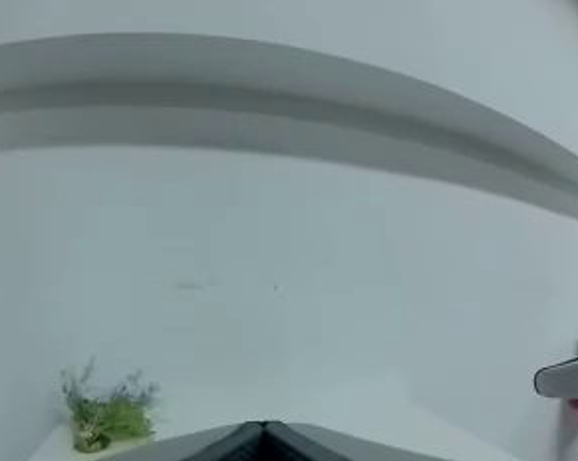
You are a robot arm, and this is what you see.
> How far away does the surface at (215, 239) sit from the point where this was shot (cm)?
59.1 centimetres.
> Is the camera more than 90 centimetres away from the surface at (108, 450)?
No.
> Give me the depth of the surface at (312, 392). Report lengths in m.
0.598 metres.
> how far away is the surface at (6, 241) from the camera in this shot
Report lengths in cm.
46.1 centimetres.
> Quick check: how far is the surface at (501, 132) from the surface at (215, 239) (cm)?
84.6 centimetres.
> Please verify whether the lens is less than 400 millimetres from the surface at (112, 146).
No.
